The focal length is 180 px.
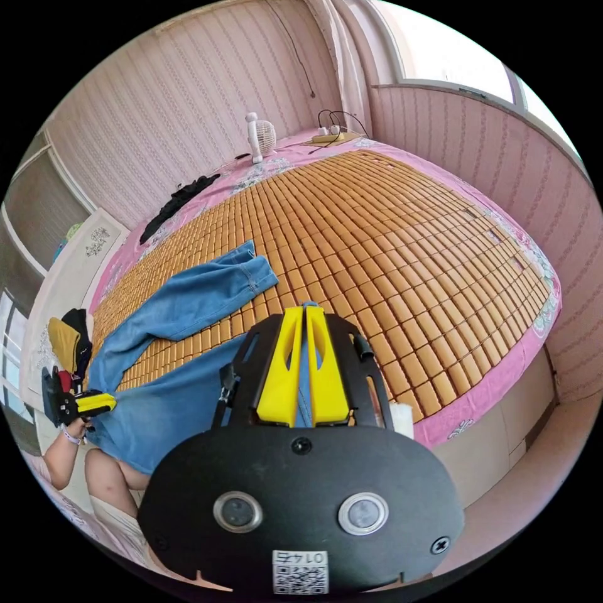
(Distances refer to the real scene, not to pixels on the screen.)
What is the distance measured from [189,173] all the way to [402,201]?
6.833 ft

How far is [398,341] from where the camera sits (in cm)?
22.7

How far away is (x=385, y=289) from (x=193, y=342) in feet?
1.289

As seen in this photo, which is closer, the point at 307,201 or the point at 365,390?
the point at 365,390

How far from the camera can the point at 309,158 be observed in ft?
2.310

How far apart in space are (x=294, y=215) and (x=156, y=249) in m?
0.824

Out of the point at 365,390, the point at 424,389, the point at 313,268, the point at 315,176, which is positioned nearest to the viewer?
the point at 365,390

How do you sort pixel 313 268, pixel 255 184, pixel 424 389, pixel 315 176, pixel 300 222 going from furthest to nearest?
pixel 255 184, pixel 315 176, pixel 300 222, pixel 313 268, pixel 424 389

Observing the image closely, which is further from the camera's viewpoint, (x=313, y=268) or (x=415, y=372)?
(x=313, y=268)

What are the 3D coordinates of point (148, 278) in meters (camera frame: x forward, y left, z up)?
(0.583, 0.661, 0.124)

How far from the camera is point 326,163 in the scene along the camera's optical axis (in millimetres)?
610

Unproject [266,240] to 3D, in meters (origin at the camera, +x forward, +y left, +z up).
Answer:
(0.425, 0.092, 0.171)

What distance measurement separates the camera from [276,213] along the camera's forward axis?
0.481 m

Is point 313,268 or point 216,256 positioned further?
point 216,256

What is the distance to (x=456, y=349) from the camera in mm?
191

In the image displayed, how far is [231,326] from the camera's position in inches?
12.87

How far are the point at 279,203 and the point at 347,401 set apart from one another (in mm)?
590

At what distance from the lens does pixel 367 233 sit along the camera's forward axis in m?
0.340

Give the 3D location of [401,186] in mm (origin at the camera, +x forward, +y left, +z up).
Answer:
(404, -298, 360)

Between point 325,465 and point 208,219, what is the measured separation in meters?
0.829

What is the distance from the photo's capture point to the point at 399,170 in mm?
459

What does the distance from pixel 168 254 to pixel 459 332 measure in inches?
37.07

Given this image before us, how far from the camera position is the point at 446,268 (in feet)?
0.833
